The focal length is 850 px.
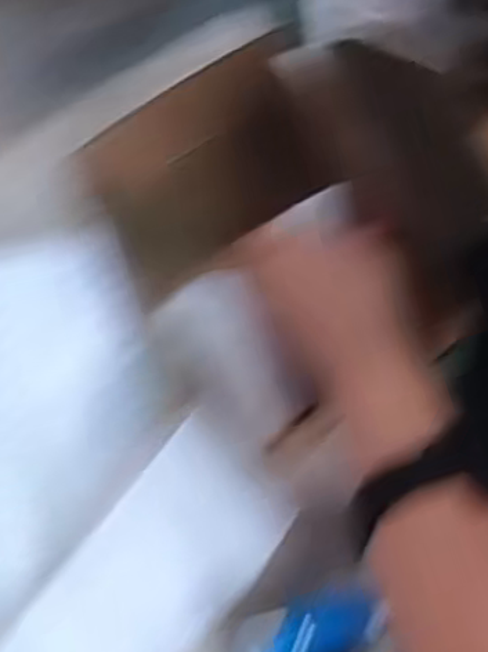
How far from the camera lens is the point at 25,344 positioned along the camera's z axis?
54.6 centimetres

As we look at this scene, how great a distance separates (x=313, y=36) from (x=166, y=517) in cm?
29.8

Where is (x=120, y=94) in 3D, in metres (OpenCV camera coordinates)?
(-0.086, -0.160, 0.579)

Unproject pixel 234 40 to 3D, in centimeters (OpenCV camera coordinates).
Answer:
(-0.7, -19.7, 56.9)

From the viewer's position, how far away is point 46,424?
544mm

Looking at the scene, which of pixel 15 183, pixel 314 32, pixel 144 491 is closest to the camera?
pixel 314 32

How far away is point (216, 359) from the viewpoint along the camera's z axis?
0.51m

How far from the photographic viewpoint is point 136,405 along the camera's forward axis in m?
0.54

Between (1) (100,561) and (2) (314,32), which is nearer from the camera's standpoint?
(2) (314,32)

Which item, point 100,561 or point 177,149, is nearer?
point 100,561

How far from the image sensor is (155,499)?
50.7cm

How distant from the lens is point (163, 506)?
19.99 inches

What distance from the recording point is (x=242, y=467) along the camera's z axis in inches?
19.87

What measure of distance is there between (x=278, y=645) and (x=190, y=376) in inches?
5.83

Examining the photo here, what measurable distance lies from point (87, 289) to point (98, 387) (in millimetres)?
61

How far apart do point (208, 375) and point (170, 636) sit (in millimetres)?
146

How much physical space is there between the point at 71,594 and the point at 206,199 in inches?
9.94

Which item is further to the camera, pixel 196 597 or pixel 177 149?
pixel 177 149

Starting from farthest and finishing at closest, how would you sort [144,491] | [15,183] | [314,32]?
[15,183] → [144,491] → [314,32]

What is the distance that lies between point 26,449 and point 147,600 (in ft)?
0.38

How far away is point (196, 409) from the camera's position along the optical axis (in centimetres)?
50.4

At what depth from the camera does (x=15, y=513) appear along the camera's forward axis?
53.8 centimetres

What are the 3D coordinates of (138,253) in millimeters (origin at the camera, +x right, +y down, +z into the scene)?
(-68, -47, 554)
